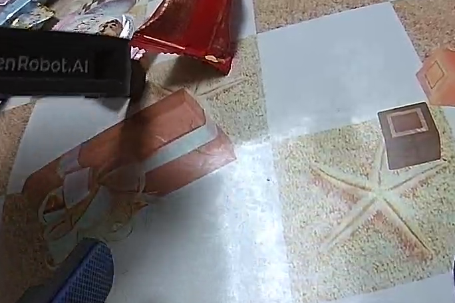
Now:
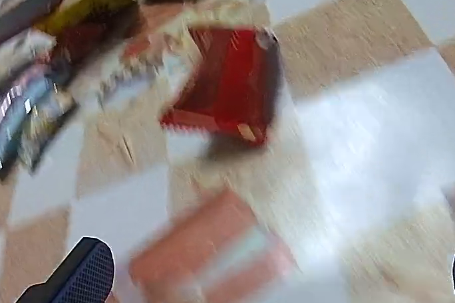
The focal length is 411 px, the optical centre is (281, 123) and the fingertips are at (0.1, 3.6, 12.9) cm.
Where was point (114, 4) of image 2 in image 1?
out of view
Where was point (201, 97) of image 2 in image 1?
[172, 19]
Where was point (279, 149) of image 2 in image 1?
[235, 66]
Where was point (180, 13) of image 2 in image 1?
out of view
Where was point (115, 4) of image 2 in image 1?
out of view
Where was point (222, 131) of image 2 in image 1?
[186, 48]
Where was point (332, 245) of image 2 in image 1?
[272, 147]
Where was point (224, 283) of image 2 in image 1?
[167, 173]
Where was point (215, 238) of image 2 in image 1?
[166, 134]
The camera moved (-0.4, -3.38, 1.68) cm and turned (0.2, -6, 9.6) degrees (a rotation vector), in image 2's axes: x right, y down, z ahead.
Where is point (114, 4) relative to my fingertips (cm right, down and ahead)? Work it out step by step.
Same point in image 1: out of view, so can't triangulate
Depth by eye ~ 28.5 cm
Right of the camera ~ -12.7 cm
Down from the camera ~ -9.1 cm
From the fingertips = (right, down, depth) - fingertips = (-12.7, -9.1, 28.5) - (0.1, 3.6, 12.9) = (-12.8, -12.7, 15.6) cm
Between the fingers? no
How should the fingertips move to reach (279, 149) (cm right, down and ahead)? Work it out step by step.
Same point in image 1: (235, 66)
Lens distortion: small
Without the rotation = (235, 66) rotated by (-0.2, 6, -9.6) degrees = (269, 73)
Disparity in y = 73 - 149 = -76 px
Pixels from centre = 73 - 123 = -50 px
Depth = (focal length * move down - pixels from centre * move ahead) / disparity = (411 * (-3.38) - (-50) * 1.68) / (-76) = (-1389.18 - (-84)) / (-76) = -1305.18 / (-76) = 17.2 cm
Right of the camera = (x - centre x) * depth / focal length = (279 - 281) * 17.2 / 411 = -0.1 cm
Down from the camera = (y - centre y) * depth / focal length = (149 - 123) * 17.2 / 411 = 1.1 cm
From the fingertips = (right, down, depth) - fingertips = (-0.1, 1.1, 17.2) - (0.1, 3.6, 12.9) = (-0.2, -2.5, 4.3) cm
Between the fingers? no
